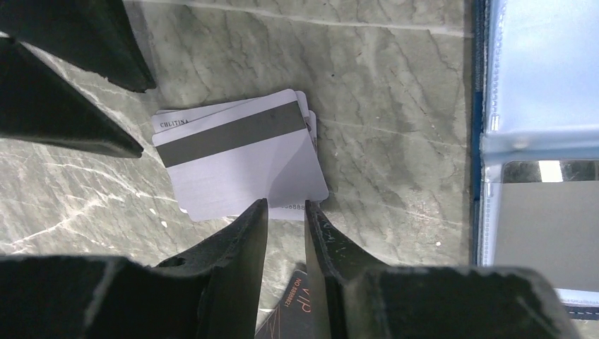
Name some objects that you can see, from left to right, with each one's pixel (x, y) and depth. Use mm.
black VIP card: [292, 318]; 185 mm
blue card holder: [535, 99]; 102 mm
gray card: [548, 224]; 116 mm

